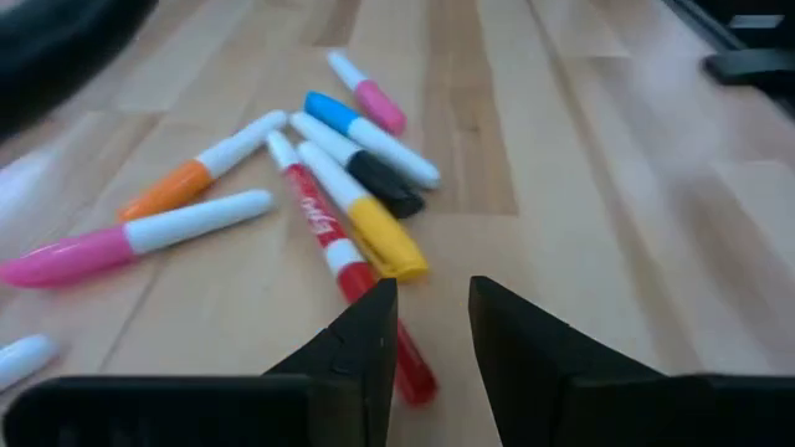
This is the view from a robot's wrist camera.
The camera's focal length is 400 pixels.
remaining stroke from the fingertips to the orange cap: 0.064 meters
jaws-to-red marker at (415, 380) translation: left by 0.006 meters, down by 0.021 meters and back by 0.008 meters
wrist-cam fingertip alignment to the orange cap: left by 0.096 meters and up by 0.018 meters
